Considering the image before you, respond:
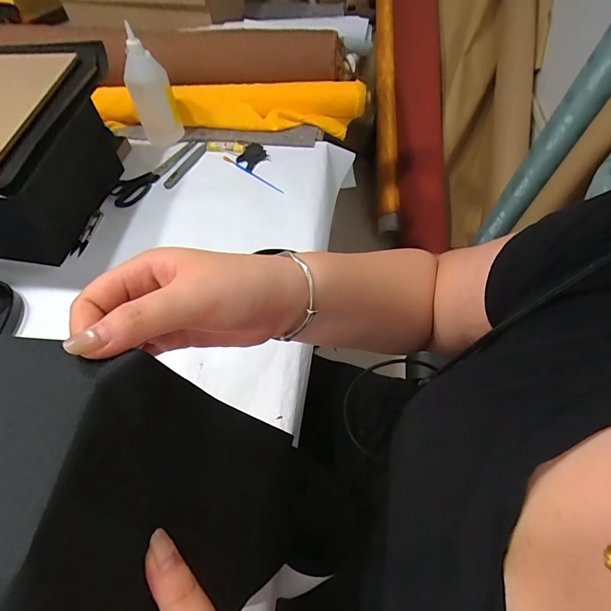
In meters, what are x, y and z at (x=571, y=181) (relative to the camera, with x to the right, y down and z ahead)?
(0.631, -0.292, 0.915)

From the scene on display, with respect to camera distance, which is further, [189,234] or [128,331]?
[189,234]

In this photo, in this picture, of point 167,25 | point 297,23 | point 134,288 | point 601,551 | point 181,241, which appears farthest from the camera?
point 167,25

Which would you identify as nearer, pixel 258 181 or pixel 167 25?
pixel 258 181

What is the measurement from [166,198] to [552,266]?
25.43 inches

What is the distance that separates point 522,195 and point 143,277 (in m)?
1.131

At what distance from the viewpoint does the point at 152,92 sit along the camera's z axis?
0.745 metres

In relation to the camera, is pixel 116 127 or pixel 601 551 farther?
pixel 116 127

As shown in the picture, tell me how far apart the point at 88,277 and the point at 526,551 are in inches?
26.67

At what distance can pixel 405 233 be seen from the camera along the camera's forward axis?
1.612 m

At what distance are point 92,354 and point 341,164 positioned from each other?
747mm

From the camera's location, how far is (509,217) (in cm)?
113.8

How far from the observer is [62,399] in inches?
6.73

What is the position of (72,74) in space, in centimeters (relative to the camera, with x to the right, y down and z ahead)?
(-36.6, -36.1, 60.7)

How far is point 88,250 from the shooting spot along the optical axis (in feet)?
2.125

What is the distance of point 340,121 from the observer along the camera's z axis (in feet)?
2.719

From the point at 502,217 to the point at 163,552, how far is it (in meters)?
1.237

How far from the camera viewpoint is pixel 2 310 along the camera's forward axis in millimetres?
558

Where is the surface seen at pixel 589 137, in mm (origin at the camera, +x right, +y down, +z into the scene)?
(605, -357, 829)

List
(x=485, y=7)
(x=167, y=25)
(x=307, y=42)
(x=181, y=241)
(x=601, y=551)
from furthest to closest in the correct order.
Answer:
1. (x=485, y=7)
2. (x=167, y=25)
3. (x=307, y=42)
4. (x=181, y=241)
5. (x=601, y=551)

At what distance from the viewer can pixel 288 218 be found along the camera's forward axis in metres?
0.697

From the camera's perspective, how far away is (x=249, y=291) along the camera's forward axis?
0.221m

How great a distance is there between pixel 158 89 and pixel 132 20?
404 mm
